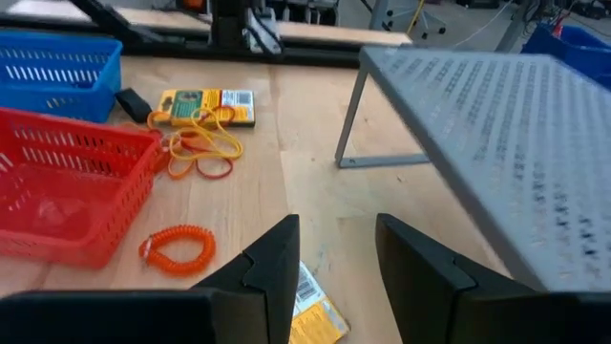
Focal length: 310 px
Is the orange coil at pixel (x=177, y=249) or the packet at pixel (x=310, y=311) located closer to the gripper's fingertips?
Answer:
the packet
Quick one: is the packet at pixel (x=310, y=311) farther from the lens than the small dark block at pixel (x=134, y=103), or closer?
Answer:
closer
Could you check whether the small dark block at pixel (x=134, y=103) is right or left of the gripper in this image?
Answer:
left
Given the small dark block at pixel (x=134, y=103), is the packet at pixel (x=310, y=311) down or up from it in the picture?
Answer:
down
